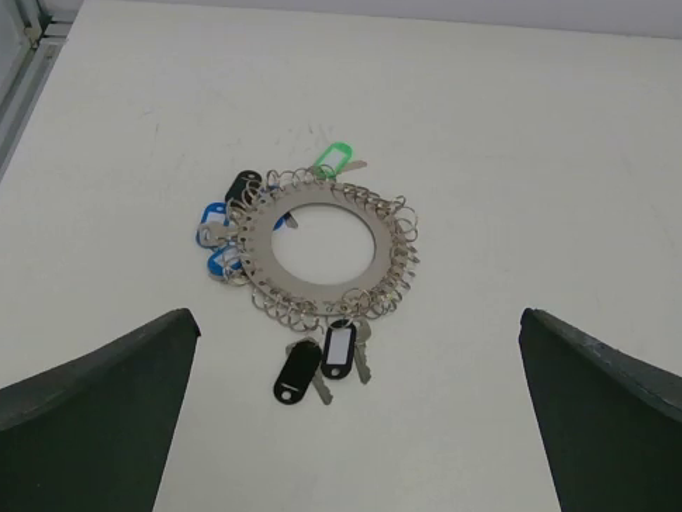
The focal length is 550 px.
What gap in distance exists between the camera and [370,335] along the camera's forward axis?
0.400 meters

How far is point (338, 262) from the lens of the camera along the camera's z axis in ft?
1.437

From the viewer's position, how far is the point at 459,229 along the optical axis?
468 millimetres

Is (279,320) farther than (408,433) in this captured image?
Yes

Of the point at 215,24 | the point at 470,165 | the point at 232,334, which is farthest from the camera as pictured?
the point at 215,24

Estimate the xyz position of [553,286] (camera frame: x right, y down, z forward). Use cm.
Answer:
(17.2, 2.4, 44.0)

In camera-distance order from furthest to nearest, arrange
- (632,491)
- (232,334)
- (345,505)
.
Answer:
1. (232,334)
2. (345,505)
3. (632,491)

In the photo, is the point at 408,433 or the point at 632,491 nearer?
the point at 632,491

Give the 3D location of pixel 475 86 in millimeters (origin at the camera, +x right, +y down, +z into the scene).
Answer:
(149, -186, 600)

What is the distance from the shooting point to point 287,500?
33.0 cm

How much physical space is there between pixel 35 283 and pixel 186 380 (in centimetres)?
31.9

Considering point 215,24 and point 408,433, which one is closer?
point 408,433

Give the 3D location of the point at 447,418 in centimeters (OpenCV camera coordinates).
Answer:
(7.2, 10.9, 36.7)

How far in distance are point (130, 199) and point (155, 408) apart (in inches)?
14.65

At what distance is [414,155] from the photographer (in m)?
0.520

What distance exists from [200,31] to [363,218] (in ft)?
1.057

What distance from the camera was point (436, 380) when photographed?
384 millimetres

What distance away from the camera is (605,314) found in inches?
16.85

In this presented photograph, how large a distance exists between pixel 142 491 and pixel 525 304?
0.362 meters

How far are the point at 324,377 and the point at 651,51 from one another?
0.614 meters

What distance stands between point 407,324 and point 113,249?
23.2 centimetres

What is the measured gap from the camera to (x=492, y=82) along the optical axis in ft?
1.997

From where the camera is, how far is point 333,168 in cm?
49.8
